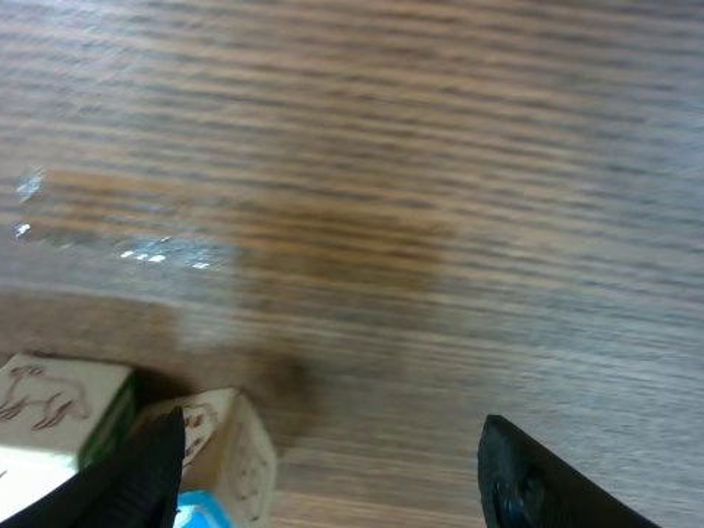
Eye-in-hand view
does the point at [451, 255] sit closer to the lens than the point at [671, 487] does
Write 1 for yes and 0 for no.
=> 1
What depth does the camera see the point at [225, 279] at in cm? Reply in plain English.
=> It's about 10.5 cm away.
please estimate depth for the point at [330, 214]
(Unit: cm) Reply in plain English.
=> Roughly 9.7 cm.
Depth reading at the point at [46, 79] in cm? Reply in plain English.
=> Around 8.5 cm.
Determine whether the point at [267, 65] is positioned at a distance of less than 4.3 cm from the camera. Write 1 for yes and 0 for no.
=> 0
